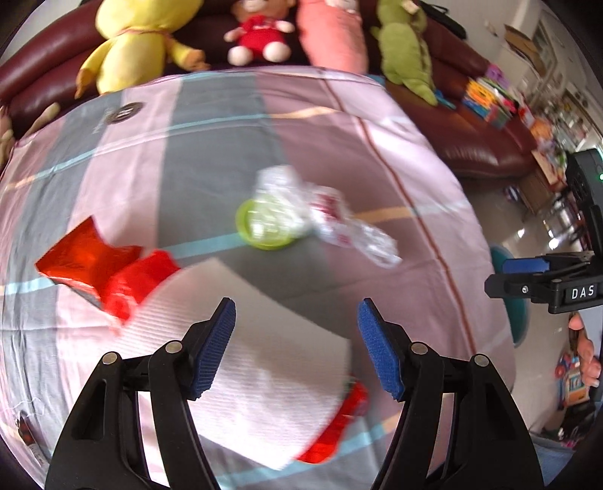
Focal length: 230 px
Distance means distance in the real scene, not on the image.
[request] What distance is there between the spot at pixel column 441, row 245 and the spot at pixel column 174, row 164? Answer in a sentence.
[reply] Between the spot at pixel column 441, row 245 and the spot at pixel column 174, row 164, the distance is 0.348 metres.
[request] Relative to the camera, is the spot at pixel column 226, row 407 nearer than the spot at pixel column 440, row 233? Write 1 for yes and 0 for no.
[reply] 1
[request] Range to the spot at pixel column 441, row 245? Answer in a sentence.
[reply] Seen from the camera, the spot at pixel column 441, row 245 lies at a depth of 0.252 metres.
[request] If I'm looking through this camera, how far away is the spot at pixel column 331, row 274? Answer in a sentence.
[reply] Seen from the camera, the spot at pixel column 331, row 274 lies at a depth of 0.211 metres.
